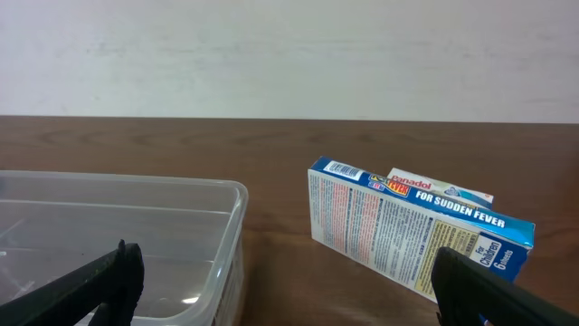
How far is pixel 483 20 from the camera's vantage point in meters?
0.487

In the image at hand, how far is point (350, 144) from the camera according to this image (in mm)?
525

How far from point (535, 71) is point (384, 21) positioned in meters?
0.287

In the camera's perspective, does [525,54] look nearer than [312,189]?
No

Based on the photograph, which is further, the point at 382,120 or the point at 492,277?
the point at 382,120

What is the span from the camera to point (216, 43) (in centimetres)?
55.3

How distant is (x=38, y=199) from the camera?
282 millimetres

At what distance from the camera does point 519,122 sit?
1.881 ft

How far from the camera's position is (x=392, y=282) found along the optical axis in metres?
0.282

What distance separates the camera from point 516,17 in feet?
1.573

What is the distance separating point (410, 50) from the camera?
0.523 meters

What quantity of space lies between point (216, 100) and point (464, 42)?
0.476 metres

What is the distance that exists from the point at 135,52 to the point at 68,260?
0.421 m

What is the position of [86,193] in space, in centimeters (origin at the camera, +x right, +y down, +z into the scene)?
(-19.1, 3.0, 27.7)

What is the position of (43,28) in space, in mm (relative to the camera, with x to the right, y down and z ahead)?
(-476, -261, 570)

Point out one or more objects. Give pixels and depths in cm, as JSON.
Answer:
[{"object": "Panadol box", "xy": [441, 197], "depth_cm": 22.3}, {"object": "blue-and-white box", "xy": [407, 227], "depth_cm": 23.5}]

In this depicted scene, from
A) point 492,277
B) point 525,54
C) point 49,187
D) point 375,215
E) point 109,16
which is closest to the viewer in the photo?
point 492,277

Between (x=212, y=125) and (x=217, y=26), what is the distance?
0.619 feet
